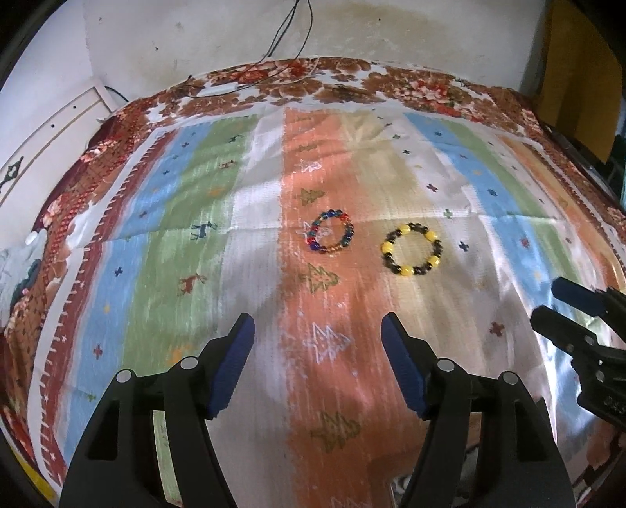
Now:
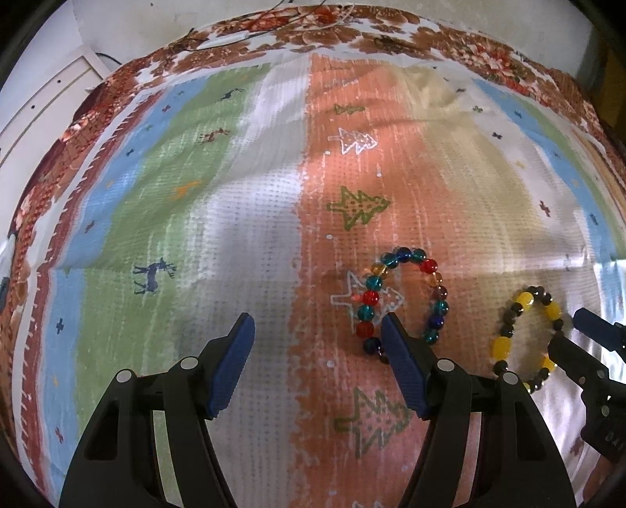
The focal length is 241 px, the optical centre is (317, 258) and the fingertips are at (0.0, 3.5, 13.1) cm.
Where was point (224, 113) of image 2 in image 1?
[232, 151]
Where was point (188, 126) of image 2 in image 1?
[209, 158]
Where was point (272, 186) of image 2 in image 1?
[266, 189]
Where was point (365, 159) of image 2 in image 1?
[314, 174]
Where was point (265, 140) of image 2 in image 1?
[260, 167]
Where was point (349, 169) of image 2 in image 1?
[306, 179]
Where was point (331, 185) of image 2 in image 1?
[296, 187]
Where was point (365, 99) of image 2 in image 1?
[318, 140]
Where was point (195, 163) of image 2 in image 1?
[219, 179]
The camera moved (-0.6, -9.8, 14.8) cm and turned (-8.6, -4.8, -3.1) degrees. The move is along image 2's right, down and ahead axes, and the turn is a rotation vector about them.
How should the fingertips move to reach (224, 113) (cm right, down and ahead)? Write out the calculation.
In image 1: (232, 151)
Lens distortion: too large to triangulate
Depth ≈ 22.9 cm
Right of the camera ≈ -10.8 cm
Down from the camera ≈ -16.9 cm
Offset = (right, down, depth) - fingertips = (-10.8, -16.9, 22.9) - (0.0, 3.5, 13.1) = (-10.8, -20.4, 9.8) cm
Between the fingers? no
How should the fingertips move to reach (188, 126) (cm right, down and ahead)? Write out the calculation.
In image 1: (209, 158)
Lens distortion: too large to triangulate
Depth ≈ 22.6 cm
Right of the camera ≈ -15.4 cm
Down from the camera ≈ -15.7 cm
Offset = (right, down, depth) - fingertips = (-15.4, -15.7, 22.6) - (0.0, 3.5, 13.1) = (-15.4, -19.2, 9.5) cm
Between the fingers? no
